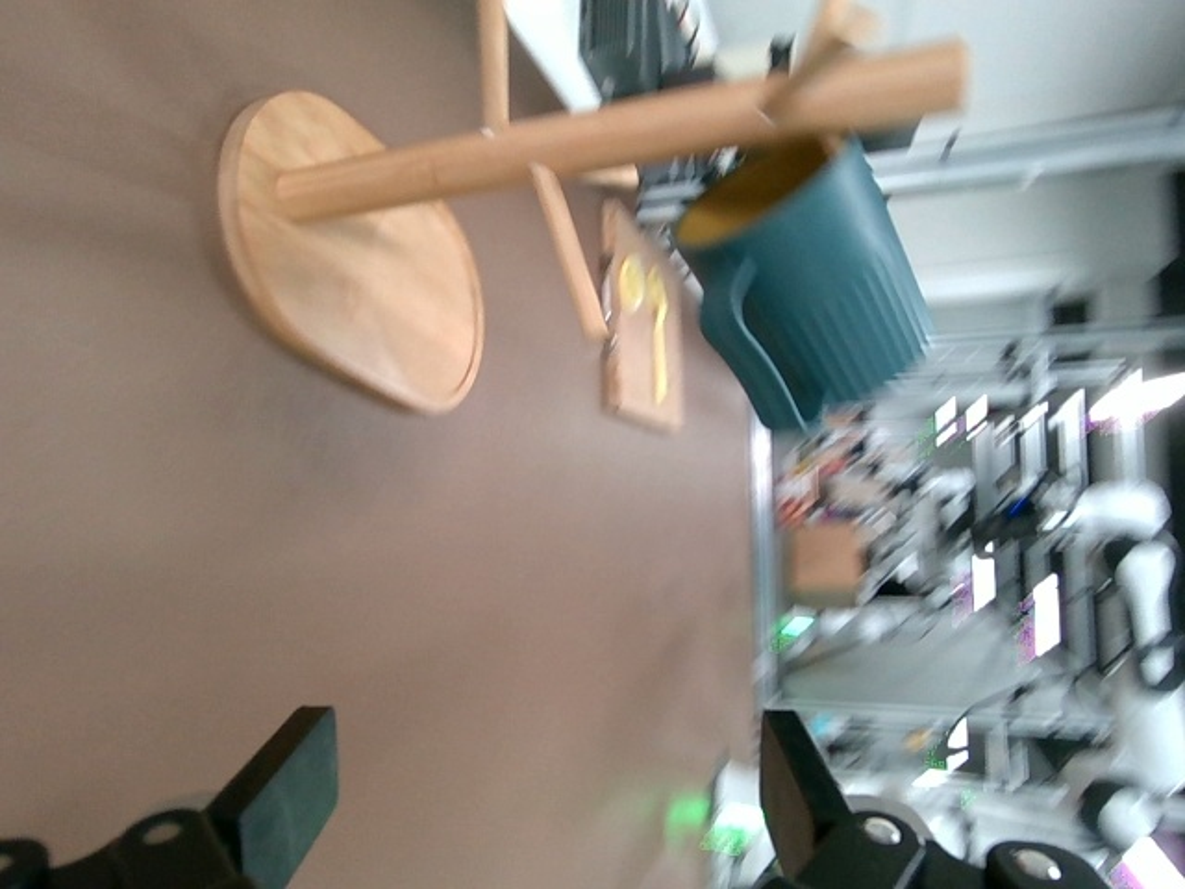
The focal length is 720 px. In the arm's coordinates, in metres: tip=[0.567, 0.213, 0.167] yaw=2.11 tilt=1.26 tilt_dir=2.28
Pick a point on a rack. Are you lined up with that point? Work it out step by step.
Rack: at (354, 260)
Where the gripper would land if it went straight down: (20, 676)
Offset right in the image ~ 0.148 m
Offset up in the image ~ 0.179 m
Image right, in the arm's axes = (cos(yaw), sin(yaw)) = (cos(2.11), sin(2.11)) = (-0.513, 0.858)
Image up, in the arm's axes = (-sin(yaw), cos(yaw)) = (-0.858, -0.513)
Move = offset right * image right + offset up * image up = 0.148 * (-0.513, 0.858) + 0.179 * (-0.858, -0.513) = (-0.230, 0.035) m
Goal = tip + move = (0.567, 0.213) + (-0.230, 0.035) = (0.337, 0.248) m
Length of the move = sqrt((-0.230)**2 + 0.035**2) = 0.233 m
Lined up (within 0.02 m)? 0.233 >= 0.02, so no
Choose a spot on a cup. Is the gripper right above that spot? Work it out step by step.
Cup: at (810, 278)
Where the gripper would land if it went straight down: (20, 676)
Offset right in the image ~ 0.120 m
Offset up in the image ~ 0.134 m
Image right, in the arm's axes = (cos(yaw), sin(yaw)) = (cos(2.11), sin(2.11)) = (-0.513, 0.858)
Image up, in the arm's axes = (-sin(yaw), cos(yaw)) = (-0.858, -0.513)
Move = offset right * image right + offset up * image up = 0.120 * (-0.513, 0.858) + 0.134 * (-0.858, -0.513) = (-0.177, 0.034) m
Goal = tip + move = (0.567, 0.213) + (-0.177, 0.034) = (0.390, 0.247) m
Length of the move = sqrt((-0.177)**2 + 0.034**2) = 0.180 m
Lined up (within 0.02 m)? 0.180 >= 0.02, so no
